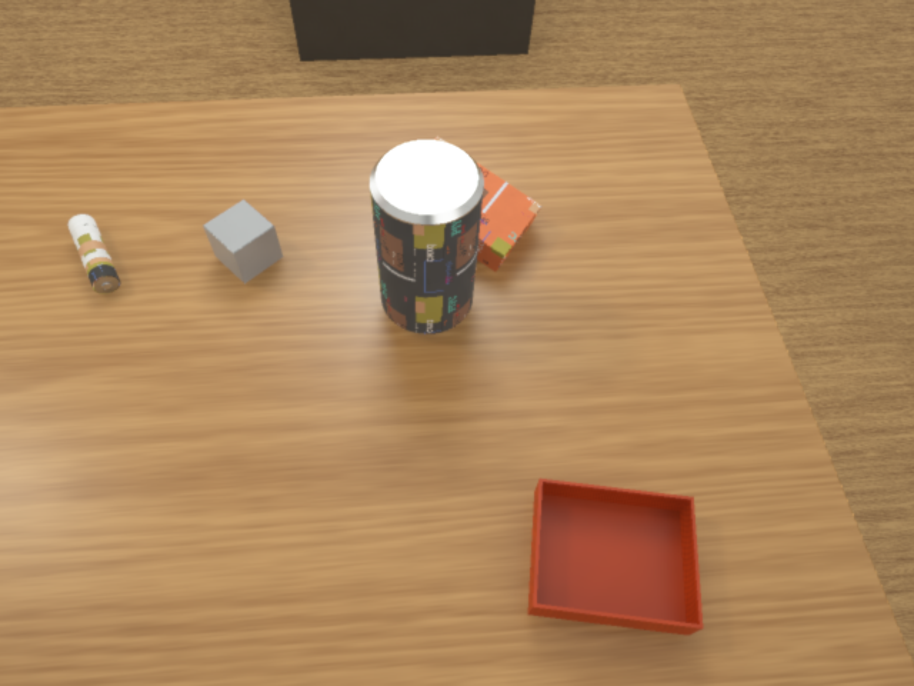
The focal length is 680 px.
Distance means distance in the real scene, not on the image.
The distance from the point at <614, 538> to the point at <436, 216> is 21.5 cm.
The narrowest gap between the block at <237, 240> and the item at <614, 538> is 25.2 cm.
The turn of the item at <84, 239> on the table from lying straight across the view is 59°.
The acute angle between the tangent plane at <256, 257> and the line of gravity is 0°.
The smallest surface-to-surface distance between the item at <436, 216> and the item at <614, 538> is 12.6 cm.
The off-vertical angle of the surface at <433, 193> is 90°.
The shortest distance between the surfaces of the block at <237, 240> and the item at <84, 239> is 6.7 cm.
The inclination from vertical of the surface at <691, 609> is 2°.
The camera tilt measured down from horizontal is 58°.
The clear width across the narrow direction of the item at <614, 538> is 6.9 cm.
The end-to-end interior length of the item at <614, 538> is 8.7 cm.
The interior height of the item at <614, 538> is 2.1 cm.
